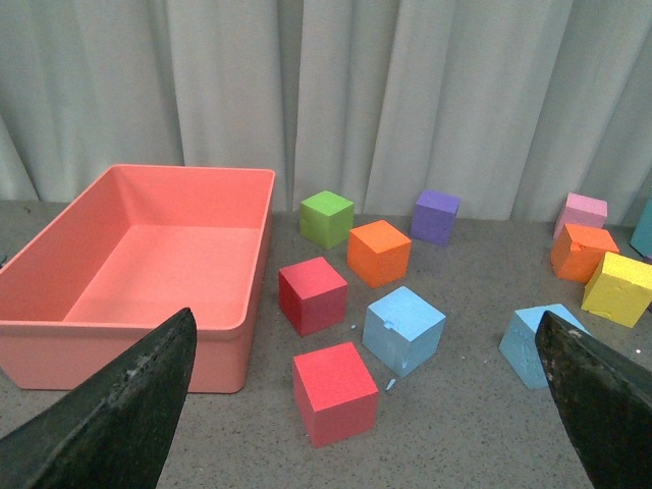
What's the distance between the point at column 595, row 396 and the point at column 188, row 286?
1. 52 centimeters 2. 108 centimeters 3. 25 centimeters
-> 1
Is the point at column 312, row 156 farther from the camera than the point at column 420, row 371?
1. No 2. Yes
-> 2
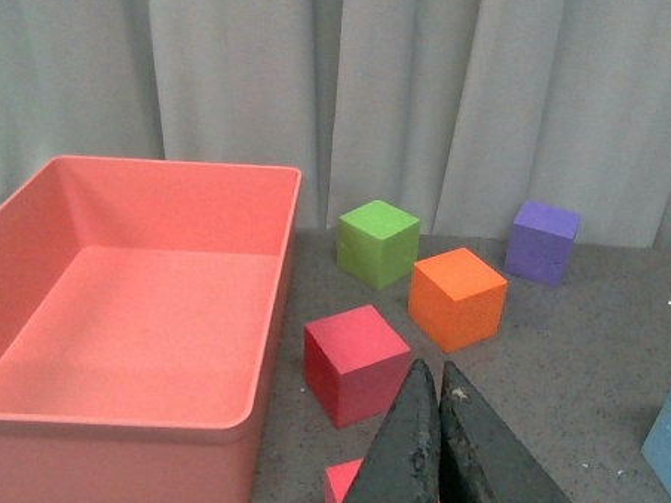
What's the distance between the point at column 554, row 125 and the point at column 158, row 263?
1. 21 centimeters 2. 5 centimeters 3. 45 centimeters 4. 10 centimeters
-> 3
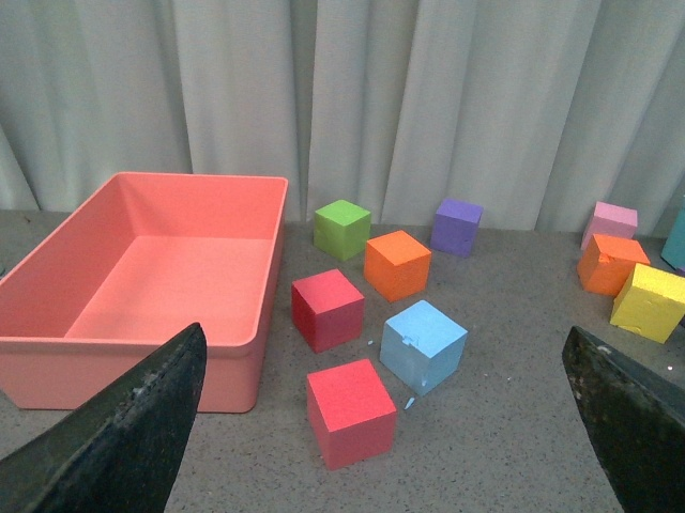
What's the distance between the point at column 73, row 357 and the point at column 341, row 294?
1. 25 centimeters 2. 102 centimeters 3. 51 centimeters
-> 1
